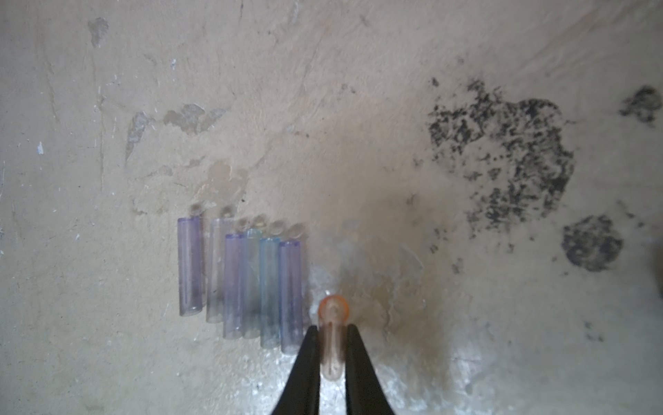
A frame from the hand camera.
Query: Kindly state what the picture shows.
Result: The picture shows a dark gripper at a translucent, tube-like object beside a row of similar objects on a stained, greyish surface.
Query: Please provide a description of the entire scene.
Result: Several translucent, tube-like objects in pale purple, clear and bluish tints lie side by side on a worn, greyish-beige surface. Near the bottom, the dark jaws of a gripper are positioned around another translucent object with an orange-tinted end. Dark, blotchy stains mark the right side of the surface.
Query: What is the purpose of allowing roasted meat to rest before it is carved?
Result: Resting roasted meat helps it to retain its juices when it is carved.
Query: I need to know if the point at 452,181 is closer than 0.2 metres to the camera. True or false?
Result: True.
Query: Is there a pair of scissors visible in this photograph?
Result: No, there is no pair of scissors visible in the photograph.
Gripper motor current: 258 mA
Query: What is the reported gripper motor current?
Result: It is 258 mA.
